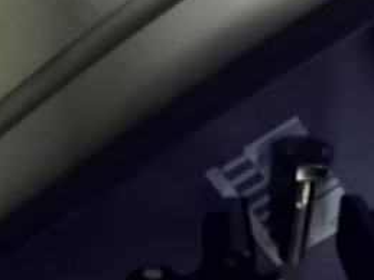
Q1. camera to point (252, 33) distance pls
A1. About 16.9 centimeters from the camera.

Q2. i need the depth for point (239, 250)
A2. 14.1 centimeters from the camera.

Q3. the depth at point (249, 234)?
A3. Roughly 15.3 centimeters from the viewpoint.

